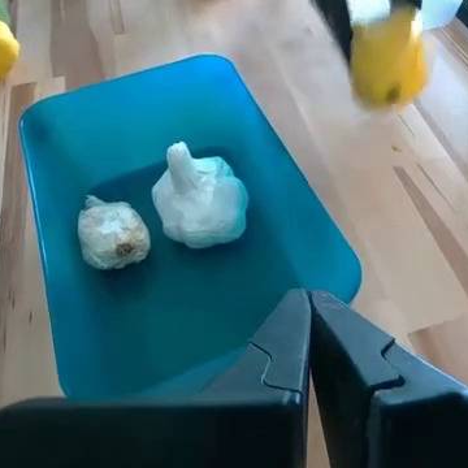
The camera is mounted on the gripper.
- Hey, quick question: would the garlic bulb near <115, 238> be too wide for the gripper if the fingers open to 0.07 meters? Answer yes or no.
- no
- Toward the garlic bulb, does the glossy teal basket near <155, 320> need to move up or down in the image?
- up
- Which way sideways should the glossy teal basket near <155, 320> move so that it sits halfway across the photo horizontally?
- right
